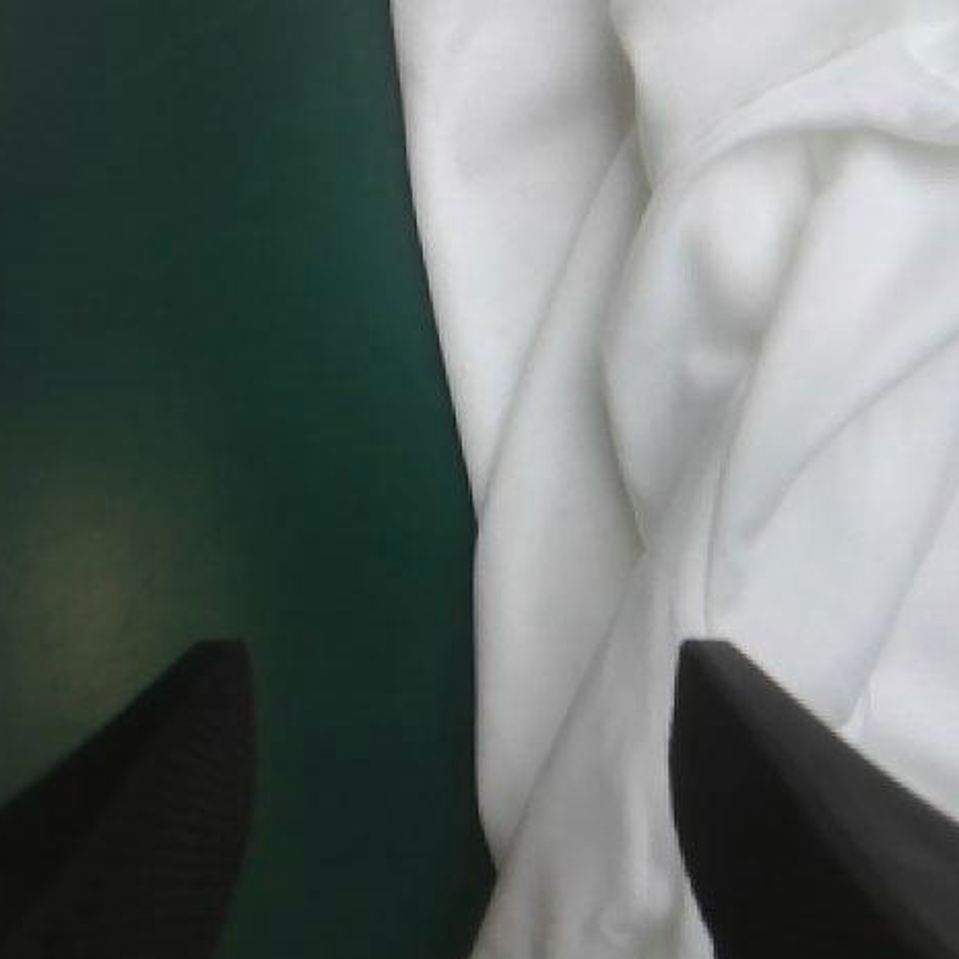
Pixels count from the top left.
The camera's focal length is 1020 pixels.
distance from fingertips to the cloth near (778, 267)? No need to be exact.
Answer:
13 cm
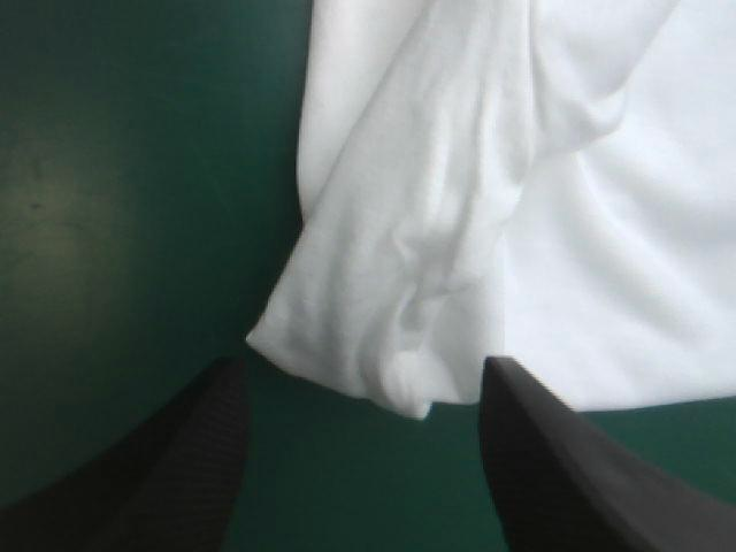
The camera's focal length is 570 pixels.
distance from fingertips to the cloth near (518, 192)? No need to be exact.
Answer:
6 cm
